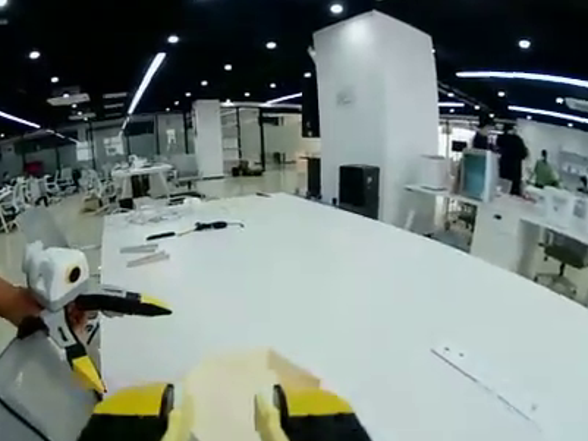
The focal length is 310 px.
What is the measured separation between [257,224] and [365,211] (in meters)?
1.878

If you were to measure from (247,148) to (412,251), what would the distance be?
5.517 meters

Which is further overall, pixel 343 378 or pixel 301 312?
pixel 301 312

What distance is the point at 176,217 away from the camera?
4.775 feet

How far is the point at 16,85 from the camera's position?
10.294 feet

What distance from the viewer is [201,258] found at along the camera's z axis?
3.142 feet

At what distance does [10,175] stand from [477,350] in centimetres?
778.5

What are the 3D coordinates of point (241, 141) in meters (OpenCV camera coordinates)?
(-1.030, -1.634, 6.134)

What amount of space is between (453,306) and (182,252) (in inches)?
34.08

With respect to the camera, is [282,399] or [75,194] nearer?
[282,399]

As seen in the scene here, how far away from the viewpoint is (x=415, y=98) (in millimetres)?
3042

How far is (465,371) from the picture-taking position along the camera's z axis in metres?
0.462

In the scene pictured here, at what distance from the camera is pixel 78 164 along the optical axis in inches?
211.50

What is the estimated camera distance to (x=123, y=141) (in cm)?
554.7

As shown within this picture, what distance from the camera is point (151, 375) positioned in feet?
1.412

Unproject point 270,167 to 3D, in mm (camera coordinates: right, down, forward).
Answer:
(-449, -1059, 6140)

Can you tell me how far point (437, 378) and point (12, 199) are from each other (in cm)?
672.0

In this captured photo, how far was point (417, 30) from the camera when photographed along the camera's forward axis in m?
2.949

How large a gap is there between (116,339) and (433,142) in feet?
11.877

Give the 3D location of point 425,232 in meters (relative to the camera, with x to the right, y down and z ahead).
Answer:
(1.587, 0.103, 3.454)

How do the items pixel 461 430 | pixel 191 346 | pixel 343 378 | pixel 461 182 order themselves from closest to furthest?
pixel 461 430, pixel 343 378, pixel 191 346, pixel 461 182

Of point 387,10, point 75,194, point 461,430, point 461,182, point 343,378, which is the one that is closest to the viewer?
point 461,430

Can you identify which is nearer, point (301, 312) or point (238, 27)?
point (301, 312)
